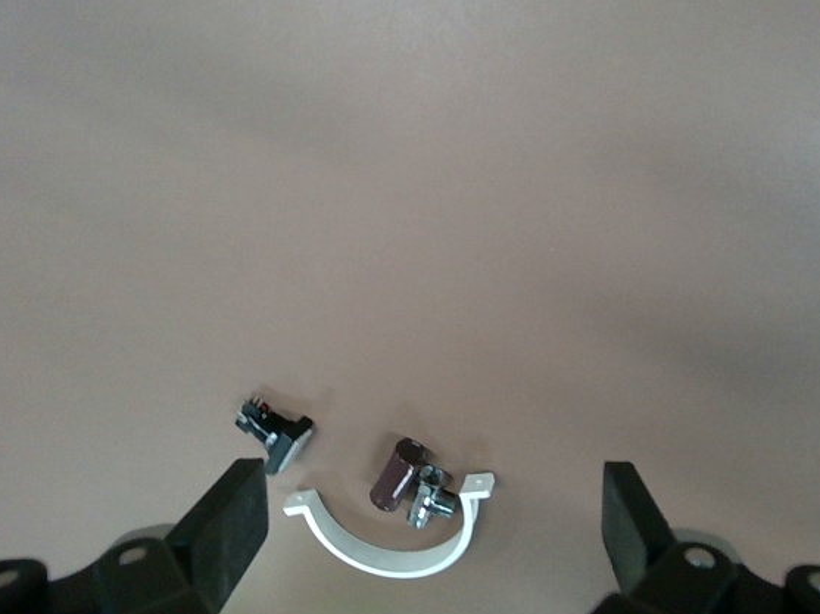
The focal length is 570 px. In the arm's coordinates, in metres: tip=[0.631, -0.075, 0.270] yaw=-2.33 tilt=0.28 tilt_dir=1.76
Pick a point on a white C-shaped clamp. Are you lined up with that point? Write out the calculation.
White C-shaped clamp: at (371, 558)
Going straight down, the gripper lands at: (516, 247)
Offset right in the picture ~ -0.135 m
Offset up in the picture ~ -0.308 m
Picture right, in the arm's axes = (cos(yaw), sin(yaw)) = (cos(-2.33), sin(-2.33)) = (-0.688, -0.725)
Picture up, in the arm's axes = (-sin(yaw), cos(yaw)) = (0.725, -0.688)
Move = offset right * picture right + offset up * picture up = -0.135 * (-0.688, -0.725) + (-0.308) * (0.725, -0.688) = (-0.130, 0.310) m
New position = tip + move = (0.631, -0.075) + (-0.130, 0.310) = (0.501, 0.235) m
Length of the move = sqrt((-0.130)**2 + 0.310**2) = 0.336 m
Lined up (within 0.02 m)? 0.336 >= 0.02, so no
